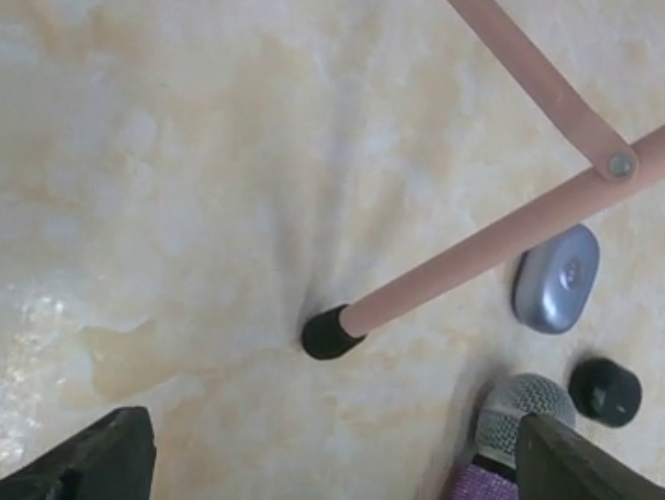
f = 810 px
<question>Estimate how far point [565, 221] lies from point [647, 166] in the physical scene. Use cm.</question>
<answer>Best guess: 3.2 cm.</answer>
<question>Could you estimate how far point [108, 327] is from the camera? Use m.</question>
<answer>Approximately 0.280 m.</answer>
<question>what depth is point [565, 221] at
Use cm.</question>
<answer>I'd say 25.2 cm.</answer>
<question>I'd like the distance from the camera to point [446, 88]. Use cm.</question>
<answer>It's roughly 38.7 cm from the lens.</answer>
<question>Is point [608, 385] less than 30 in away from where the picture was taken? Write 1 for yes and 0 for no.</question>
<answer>1</answer>
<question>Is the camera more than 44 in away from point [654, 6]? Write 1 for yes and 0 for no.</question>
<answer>0</answer>
